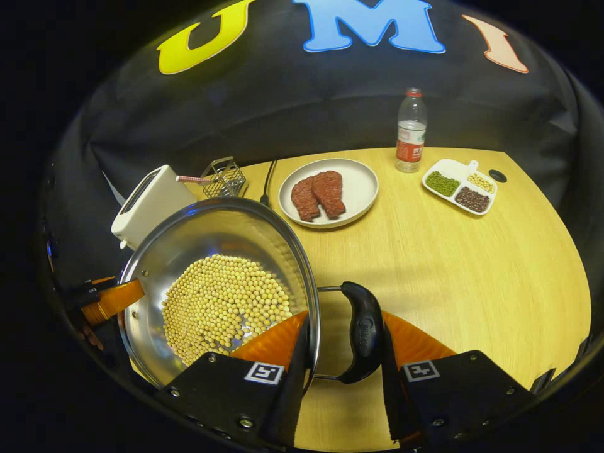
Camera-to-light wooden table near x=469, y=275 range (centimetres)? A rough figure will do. ~22cm.
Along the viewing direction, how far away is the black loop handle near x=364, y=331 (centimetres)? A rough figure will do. ~10cm.
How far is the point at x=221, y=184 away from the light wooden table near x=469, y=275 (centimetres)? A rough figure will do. ~58cm.
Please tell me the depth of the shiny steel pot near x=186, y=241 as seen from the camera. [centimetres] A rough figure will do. ~24cm.
